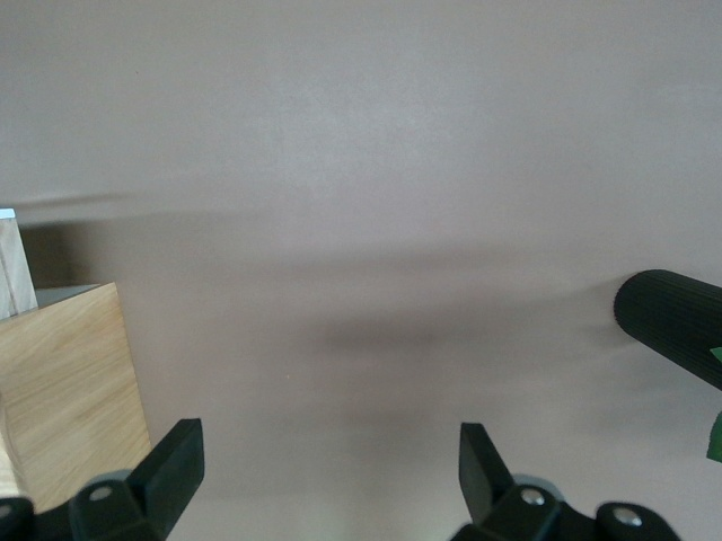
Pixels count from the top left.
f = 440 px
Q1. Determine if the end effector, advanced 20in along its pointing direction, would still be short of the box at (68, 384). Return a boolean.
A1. False

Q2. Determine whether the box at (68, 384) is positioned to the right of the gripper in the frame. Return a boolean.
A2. False

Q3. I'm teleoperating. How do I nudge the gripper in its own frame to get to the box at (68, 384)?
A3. Left: 12.0in, then down: 3.8in, then forward: 11.7in

